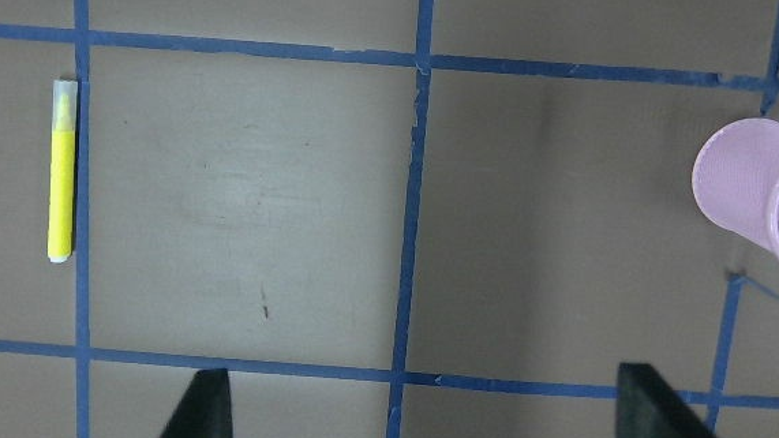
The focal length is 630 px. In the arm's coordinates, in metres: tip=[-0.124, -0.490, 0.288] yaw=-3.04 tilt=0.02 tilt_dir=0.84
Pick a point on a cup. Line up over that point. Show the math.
Cup: at (746, 176)
Going straight down, the gripper lands at: (396, 179)
Offset right in the image ≈ 0.210 m
Offset up in the image ≈ 0.011 m
Image right, in the arm's axes = (cos(yaw), sin(yaw)) = (cos(-3.04), sin(-3.04)) = (-0.995, -0.101)
Image up, in the arm's axes = (-sin(yaw), cos(yaw)) = (0.101, -0.995)
Move = offset right × image right + offset up × image up = 0.210 × (-0.995, -0.101) + 0.011 × (0.101, -0.995) = (-0.208, -0.032) m
New position = tip + move = (-0.124, -0.490) + (-0.208, -0.032) = (-0.332, -0.522) m
Length of the move = √((-0.208)² + (-0.032)²) = 0.210 m
Already lined up (within 0.02 m)? 0.210 ≥ 0.02, so no
